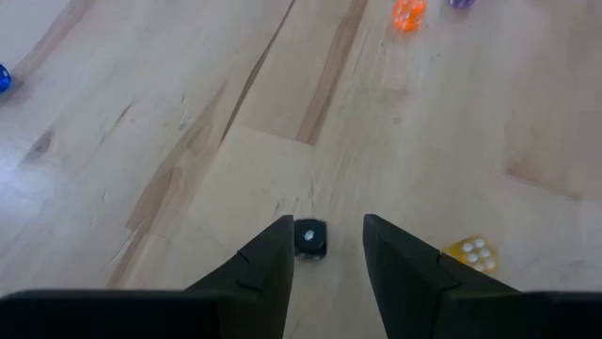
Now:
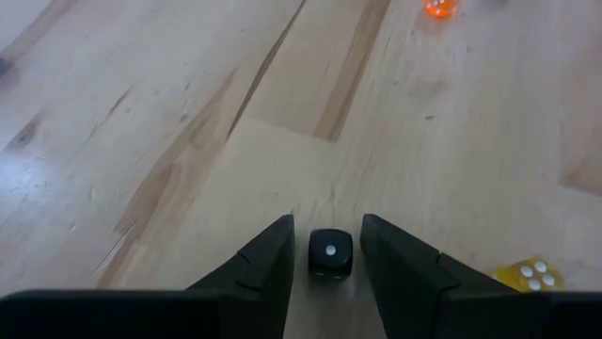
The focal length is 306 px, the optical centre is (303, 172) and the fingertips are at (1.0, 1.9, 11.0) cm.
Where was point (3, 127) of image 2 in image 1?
[20, 138]
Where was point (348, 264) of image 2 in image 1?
[323, 247]
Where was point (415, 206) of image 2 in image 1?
[382, 197]
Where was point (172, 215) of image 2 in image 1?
[175, 211]
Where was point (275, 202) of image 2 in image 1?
[263, 199]
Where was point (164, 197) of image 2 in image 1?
[167, 196]
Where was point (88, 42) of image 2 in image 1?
[92, 59]
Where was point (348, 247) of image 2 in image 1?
[323, 233]
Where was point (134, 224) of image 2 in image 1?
[142, 221]
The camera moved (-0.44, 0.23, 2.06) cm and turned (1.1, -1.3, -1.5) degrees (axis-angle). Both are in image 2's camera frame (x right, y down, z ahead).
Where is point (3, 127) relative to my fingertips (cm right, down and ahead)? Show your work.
Same point in image 1: (20, 138)
Lens distortion: small
With the camera's turn undone = (20, 138) rotated by (-1.1, 1.3, 1.5) degrees = (34, 137)
Parallax in x = 34 - 3 = 31 px
Pixels from centre = 34 - 303 = -269 px
Depth = (focal length * move right - pixels from centre * move ahead) / parallax = (306 * (-0.44) - (-269) * 2.06) / 31 = (-134.64 - (-554.14)) / 31 = 419.5 / 31 = 13.5 cm
Right of the camera ≈ -13.4 cm
Down from the camera ≈ -2.0 cm
Offset = (right, down, depth) - fingertips = (-13.4, -2.0, 13.5) - (1.0, 1.9, 11.0) = (-14.4, -3.9, 2.5) cm
If I closed now, would that point be between the fingertips? no
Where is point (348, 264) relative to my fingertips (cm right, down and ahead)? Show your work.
Same point in image 1: (323, 247)
Lens distortion: small
With the camera's turn undone = (323, 247) rotated by (-1.1, 1.3, 1.5) degrees = (328, 254)
Parallax in x = 328 - 348 = -20 px
Pixels from centre = 328 - 303 = 25 px
Depth = (focal length * move right - pixels from centre * move ahead) / parallax = (306 * (-0.44) - 25 * 2.06) / (-20) = (-134.64 - 51.5) / (-20) = -186.14 / (-20) = 9.3 cm
Right of the camera = (x - centre x) * depth / focal length = (348 - 303) * 9.3 / 306 = 1.4 cm
Down from the camera = (y - centre y) * depth / focal length = (264 - 172) * 9.3 / 306 = 2.8 cm
Offset = (right, down, depth) - fingertips = (1.4, 2.8, 9.3) - (1.0, 1.9, 11.0) = (0.4, 0.9, -1.7) cm
If I closed now, would that point be between the fingertips? yes
